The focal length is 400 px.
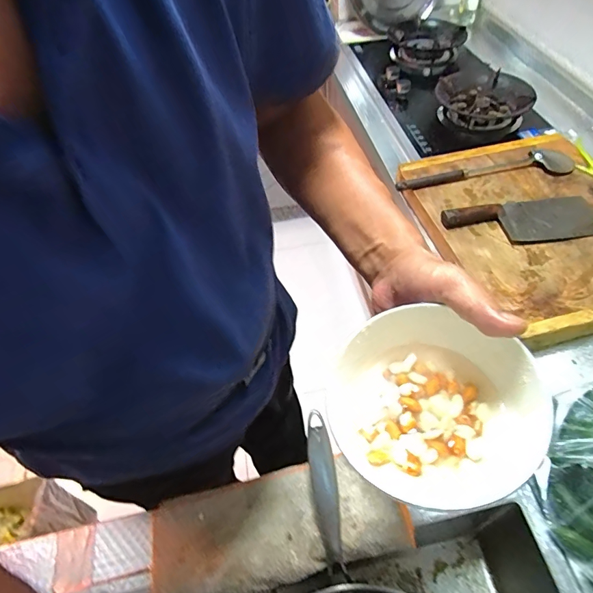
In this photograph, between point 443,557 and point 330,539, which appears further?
point 443,557

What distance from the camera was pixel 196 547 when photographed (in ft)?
1.545

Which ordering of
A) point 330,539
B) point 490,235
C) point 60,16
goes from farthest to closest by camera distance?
point 490,235 > point 330,539 > point 60,16

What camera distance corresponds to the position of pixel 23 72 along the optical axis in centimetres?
17.3

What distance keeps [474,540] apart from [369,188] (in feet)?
1.886

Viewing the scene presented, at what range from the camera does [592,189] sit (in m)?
0.787

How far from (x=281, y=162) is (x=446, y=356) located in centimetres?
25.1

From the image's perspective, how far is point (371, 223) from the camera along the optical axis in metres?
0.353

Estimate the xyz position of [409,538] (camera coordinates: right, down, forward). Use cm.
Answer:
(13.8, 29.6, 45.1)

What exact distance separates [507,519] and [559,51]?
1.254 m

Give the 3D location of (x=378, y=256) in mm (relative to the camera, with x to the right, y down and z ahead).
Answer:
(73, -33, 346)

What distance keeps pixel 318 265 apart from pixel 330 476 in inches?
58.33

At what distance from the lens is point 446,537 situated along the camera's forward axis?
0.612 meters

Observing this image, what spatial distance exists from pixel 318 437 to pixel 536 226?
57.9 cm

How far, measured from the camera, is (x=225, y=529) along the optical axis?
483 mm

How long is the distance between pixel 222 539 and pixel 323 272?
1467 millimetres

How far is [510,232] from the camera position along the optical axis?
2.337 feet

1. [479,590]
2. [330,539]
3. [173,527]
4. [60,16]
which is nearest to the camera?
[60,16]

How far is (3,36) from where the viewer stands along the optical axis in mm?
167

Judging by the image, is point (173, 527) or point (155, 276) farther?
point (173, 527)

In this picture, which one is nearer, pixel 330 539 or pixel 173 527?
pixel 330 539

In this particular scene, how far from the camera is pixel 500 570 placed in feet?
1.765

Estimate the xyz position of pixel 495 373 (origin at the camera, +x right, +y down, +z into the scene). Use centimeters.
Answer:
(14.5, 5.6, 27.4)
